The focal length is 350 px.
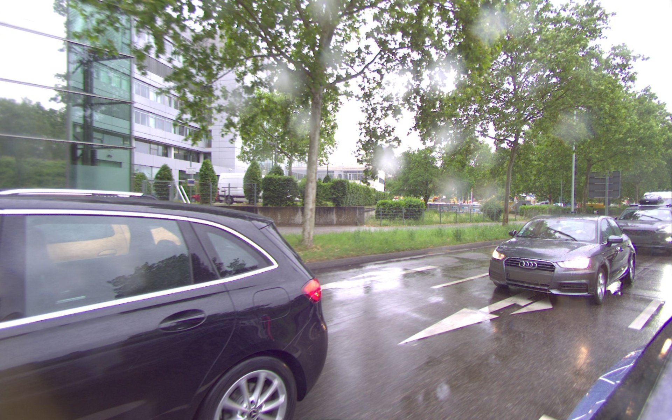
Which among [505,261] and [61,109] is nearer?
[505,261]

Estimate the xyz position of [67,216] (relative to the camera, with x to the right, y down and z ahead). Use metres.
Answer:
(-1.17, 0.04, 1.54)

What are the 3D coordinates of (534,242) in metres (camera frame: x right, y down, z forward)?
(3.51, 0.60, 6.00)

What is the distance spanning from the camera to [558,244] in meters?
5.78

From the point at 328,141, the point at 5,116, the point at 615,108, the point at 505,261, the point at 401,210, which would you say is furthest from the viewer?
the point at 328,141

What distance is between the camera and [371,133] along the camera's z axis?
14.0 m

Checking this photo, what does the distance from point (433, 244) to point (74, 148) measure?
582 inches

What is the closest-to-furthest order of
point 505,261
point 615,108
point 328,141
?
point 505,261, point 615,108, point 328,141

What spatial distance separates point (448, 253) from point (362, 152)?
16.7ft

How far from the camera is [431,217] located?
30.6m

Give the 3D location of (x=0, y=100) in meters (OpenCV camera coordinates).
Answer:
(-12.25, -3.74, 12.87)

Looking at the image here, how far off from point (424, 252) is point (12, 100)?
16.1 meters

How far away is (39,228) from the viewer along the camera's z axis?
1491 mm

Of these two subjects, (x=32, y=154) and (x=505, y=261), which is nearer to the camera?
(x=505, y=261)

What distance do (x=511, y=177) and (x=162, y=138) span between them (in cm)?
4671

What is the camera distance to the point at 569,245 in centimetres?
557

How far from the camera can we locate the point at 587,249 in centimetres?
550

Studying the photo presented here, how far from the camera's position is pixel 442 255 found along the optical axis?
39.5 ft

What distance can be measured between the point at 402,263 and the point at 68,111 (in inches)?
567

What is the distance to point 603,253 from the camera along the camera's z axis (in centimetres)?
547

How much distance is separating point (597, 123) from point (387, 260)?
15819 millimetres

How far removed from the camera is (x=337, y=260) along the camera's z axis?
9094mm

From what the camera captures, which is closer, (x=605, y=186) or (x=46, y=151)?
(x=46, y=151)
